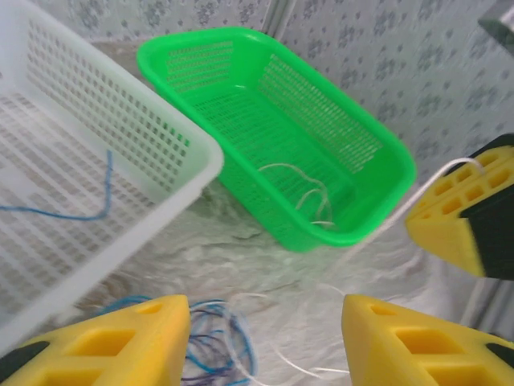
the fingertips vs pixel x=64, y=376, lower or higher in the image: higher
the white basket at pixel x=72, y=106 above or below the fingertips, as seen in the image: above
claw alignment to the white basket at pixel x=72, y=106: 0.241 m to the left, 0.001 m up
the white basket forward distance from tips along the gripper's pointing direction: 0.328 m
